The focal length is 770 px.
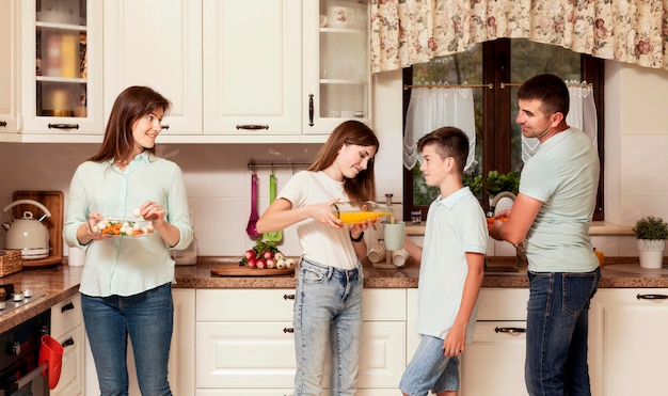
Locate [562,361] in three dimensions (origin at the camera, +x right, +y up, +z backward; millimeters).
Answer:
(781, -557, -2639)

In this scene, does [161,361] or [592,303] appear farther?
[592,303]

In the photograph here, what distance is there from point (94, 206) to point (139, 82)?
0.80 metres

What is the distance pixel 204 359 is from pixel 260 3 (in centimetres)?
144

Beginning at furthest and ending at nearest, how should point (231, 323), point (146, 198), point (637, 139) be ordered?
point (637, 139) → point (231, 323) → point (146, 198)

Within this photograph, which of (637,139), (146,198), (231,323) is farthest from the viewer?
(637,139)

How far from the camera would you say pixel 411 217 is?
3.68m

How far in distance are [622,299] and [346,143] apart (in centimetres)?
132

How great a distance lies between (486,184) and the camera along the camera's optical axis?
130 inches

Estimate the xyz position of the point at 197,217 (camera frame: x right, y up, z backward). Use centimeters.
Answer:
(-62, -9, -353)

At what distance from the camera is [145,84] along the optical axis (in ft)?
10.3

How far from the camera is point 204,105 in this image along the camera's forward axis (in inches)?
124

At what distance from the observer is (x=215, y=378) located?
9.96ft

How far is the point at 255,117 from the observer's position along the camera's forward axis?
10.3 ft

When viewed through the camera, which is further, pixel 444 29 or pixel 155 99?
pixel 444 29

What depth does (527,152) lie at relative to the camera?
366cm

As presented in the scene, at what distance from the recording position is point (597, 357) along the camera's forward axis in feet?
10.0

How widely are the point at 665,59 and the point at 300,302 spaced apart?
6.72 ft

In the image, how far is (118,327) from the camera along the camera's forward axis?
8.27 ft

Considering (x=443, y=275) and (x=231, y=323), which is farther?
(x=231, y=323)

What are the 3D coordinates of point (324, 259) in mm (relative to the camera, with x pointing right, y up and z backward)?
(-31, -209, -2611)

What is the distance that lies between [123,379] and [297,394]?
0.59 m

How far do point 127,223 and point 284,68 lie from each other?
3.61 feet
